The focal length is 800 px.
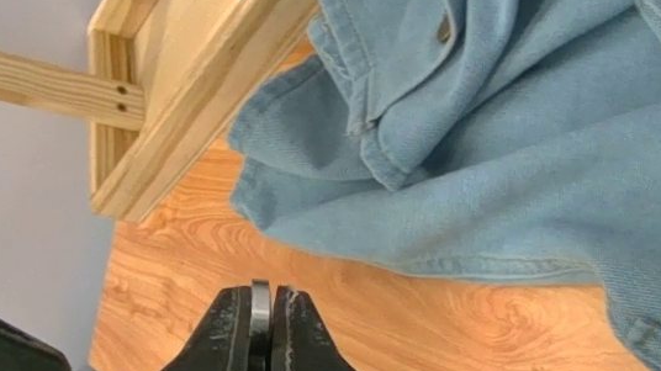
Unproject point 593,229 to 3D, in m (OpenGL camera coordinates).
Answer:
(0.099, -0.017, -0.312)

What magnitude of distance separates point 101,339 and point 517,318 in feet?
1.769

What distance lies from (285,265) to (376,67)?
158 mm

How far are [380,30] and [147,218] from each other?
1.209ft

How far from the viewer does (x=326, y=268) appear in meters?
0.503

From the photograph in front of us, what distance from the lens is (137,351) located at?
0.720 m

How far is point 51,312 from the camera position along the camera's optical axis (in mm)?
857

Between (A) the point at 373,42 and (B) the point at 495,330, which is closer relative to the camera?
(B) the point at 495,330

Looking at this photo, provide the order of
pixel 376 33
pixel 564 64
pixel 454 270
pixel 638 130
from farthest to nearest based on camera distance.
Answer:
1. pixel 376 33
2. pixel 454 270
3. pixel 564 64
4. pixel 638 130

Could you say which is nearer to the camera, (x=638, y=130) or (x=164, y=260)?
(x=638, y=130)

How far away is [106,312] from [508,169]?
1.850ft

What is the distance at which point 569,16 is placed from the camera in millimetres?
354

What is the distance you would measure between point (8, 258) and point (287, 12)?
46.0 cm

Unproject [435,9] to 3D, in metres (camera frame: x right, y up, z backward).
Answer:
(0.053, 0.091, -0.421)

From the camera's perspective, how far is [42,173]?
83.5cm

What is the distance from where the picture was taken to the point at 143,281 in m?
0.732

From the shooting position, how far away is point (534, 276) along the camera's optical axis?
34.9 centimetres

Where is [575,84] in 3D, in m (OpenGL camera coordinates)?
(0.104, 0.043, -0.353)

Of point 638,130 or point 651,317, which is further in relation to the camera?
point 638,130

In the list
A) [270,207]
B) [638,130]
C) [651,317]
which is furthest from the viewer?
[270,207]

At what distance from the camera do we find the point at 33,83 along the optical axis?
73.3cm

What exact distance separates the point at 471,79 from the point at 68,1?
23.64 inches

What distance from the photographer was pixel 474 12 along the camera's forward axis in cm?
37.6
